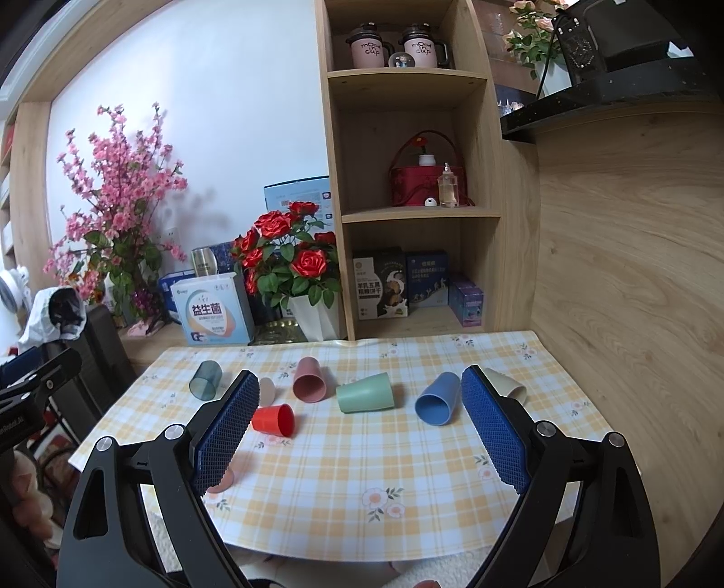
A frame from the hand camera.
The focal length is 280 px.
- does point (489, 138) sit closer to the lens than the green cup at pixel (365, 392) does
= no
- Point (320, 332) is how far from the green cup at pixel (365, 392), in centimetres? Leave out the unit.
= 31
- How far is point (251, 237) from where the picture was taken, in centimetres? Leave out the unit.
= 67
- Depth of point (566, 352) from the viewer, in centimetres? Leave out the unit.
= 53
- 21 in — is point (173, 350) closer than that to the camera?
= no
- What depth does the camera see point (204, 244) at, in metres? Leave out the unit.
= 1.05
